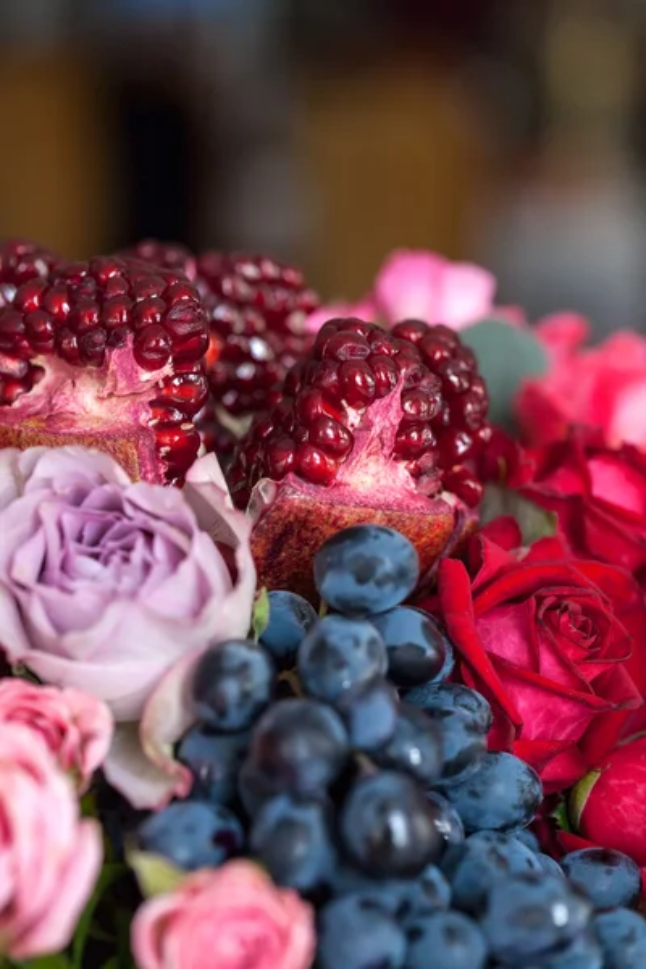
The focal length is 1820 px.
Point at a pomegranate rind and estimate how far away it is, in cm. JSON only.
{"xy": [330, 517], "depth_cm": 39.1}
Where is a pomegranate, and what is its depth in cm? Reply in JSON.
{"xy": [365, 444], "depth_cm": 39.9}
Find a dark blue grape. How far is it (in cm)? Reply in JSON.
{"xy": [398, 890], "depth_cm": 32.4}
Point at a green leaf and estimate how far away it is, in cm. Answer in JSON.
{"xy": [504, 362], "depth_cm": 54.5}
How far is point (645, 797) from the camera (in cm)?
39.4
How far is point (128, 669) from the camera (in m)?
0.342
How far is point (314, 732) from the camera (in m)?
0.327
